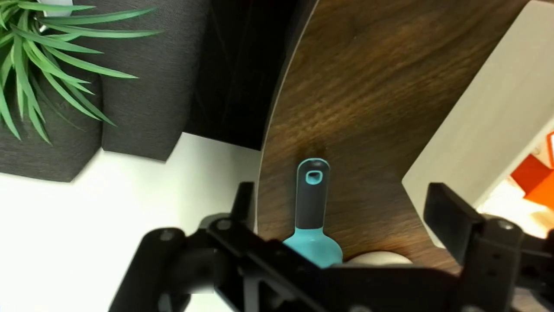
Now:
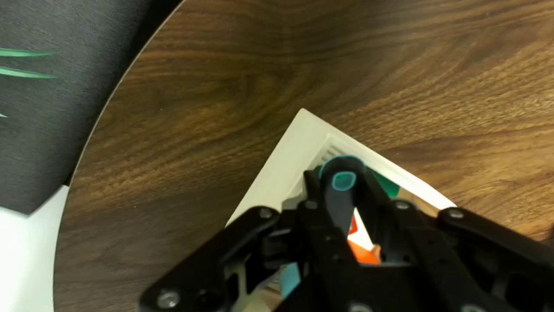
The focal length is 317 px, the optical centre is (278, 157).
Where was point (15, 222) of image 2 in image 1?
[156, 168]
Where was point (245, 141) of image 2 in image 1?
[450, 57]
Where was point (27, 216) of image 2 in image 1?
[164, 162]
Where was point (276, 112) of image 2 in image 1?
[493, 13]
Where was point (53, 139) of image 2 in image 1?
[170, 91]
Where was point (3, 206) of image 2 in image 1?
[145, 156]
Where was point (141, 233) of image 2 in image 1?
[332, 173]
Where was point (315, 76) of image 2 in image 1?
out of view
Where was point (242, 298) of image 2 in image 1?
on the gripper
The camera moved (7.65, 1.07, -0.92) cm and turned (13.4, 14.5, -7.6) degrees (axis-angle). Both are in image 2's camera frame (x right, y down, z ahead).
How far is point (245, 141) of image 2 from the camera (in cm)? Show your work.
Match in image 1: (450, 57)
Lens distortion: small
Corrected for the turn = (450, 57) rotated by (-13.4, -14.5, 7.6) degrees = (358, 155)
Disparity in x = 358 - 245 = 113 px
Pixels from centre = 358 - 278 = 80 px
Depth = (focal length × move right - pixels from centre × move ahead) / disparity = (317 × 7.65 - 80 × (-0.92)) / 113 = (2425.05 - (-73.6)) / 113 = 2498.65 / 113 = 22.1 cm
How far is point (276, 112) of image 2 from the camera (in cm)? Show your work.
Match in image 1: (493, 13)
Lens distortion: small
Corrected for the turn = (493, 13) rotated by (-13.4, -14.5, 7.6) degrees = (392, 126)
Disparity in x = 392 - 276 = 116 px
Pixels from centre = 392 - 278 = 114 px
Depth = (focal length × move right - pixels from centre × move ahead) / disparity = (317 × 7.65 - 114 × (-0.92)) / 116 = (2425.05 - (-104.88)) / 116 = 2529.93 / 116 = 21.8 cm
